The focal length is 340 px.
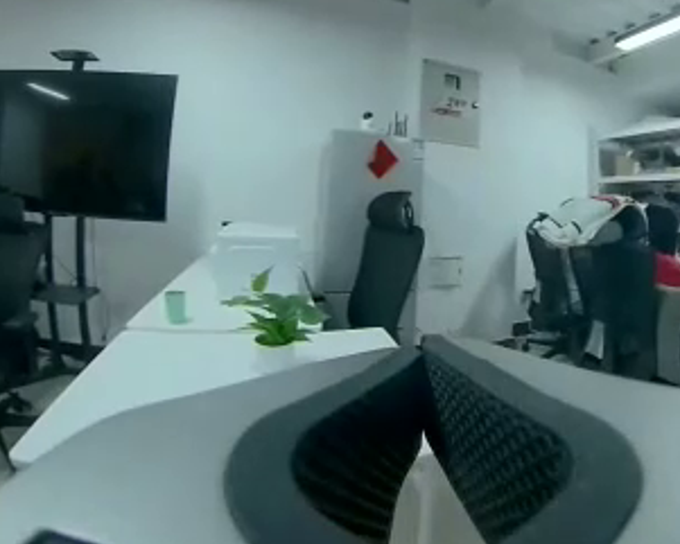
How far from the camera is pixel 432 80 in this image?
1965 mm

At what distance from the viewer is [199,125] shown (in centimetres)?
199.0

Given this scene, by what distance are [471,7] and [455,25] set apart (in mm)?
250

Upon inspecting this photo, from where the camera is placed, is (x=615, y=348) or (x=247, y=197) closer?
(x=615, y=348)

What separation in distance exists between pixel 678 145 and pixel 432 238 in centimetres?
296.5

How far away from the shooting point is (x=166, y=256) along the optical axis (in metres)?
2.131

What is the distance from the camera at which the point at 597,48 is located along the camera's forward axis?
2245mm

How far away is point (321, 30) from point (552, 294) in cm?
238.4

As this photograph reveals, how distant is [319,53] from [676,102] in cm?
399.3

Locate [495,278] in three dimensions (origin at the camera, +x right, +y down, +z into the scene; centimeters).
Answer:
(113.0, 9.0, 237.5)

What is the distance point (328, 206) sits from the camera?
1.695 metres

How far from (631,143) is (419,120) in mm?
2277

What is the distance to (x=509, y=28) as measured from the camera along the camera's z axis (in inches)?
77.75

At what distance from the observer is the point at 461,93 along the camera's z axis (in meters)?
2.019

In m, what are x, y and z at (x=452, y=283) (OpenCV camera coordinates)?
(0.764, 0.099, 2.292)

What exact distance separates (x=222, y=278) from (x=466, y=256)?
1.646 m

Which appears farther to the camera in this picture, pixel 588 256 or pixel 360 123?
pixel 360 123

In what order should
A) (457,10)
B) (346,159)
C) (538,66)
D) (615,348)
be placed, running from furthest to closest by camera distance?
(538,66) → (457,10) → (346,159) → (615,348)

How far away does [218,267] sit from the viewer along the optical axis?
126.5 cm

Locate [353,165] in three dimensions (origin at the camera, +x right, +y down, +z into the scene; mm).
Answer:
(57, -530, 1668)

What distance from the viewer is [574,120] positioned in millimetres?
2455

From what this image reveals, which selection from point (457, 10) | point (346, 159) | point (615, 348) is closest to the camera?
point (615, 348)

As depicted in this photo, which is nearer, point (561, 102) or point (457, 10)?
point (457, 10)
